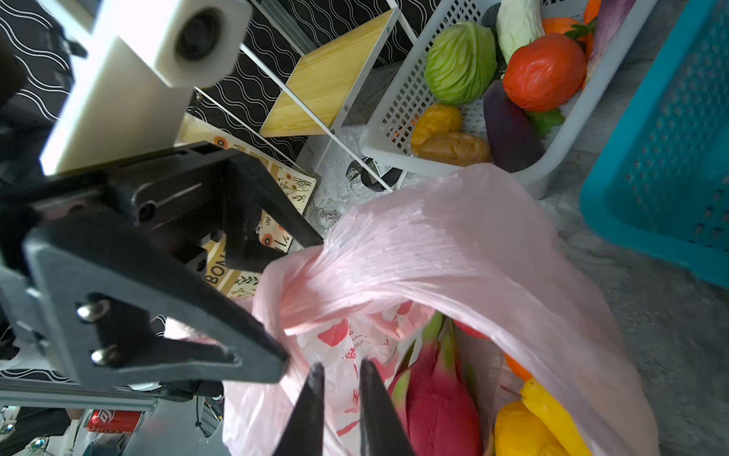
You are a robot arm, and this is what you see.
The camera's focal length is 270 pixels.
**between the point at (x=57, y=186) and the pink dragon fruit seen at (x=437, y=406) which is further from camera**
the pink dragon fruit seen at (x=437, y=406)

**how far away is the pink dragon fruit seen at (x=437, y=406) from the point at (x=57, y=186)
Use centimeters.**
26.8cm

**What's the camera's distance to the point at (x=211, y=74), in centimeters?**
9.5cm

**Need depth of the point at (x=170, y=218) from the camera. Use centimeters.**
11.5cm

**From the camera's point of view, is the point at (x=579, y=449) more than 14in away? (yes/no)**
no

